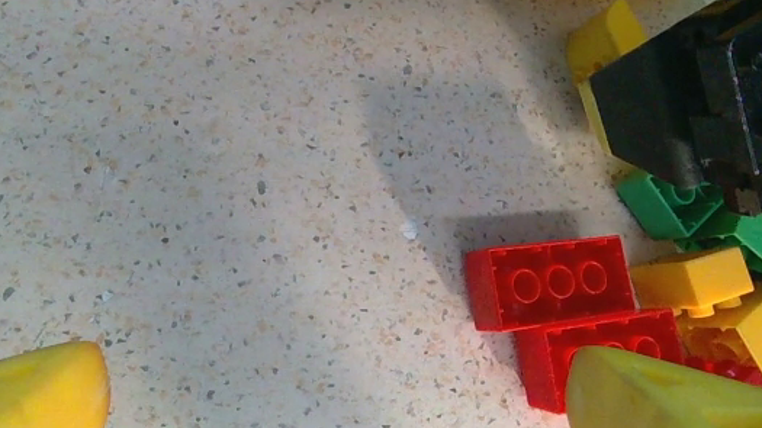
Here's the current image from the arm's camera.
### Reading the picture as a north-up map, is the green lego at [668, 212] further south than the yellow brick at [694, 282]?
No.

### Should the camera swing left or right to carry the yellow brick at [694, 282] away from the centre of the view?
Left.

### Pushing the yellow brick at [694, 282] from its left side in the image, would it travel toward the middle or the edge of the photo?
The edge.

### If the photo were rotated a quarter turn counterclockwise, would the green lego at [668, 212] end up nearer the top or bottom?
Top.

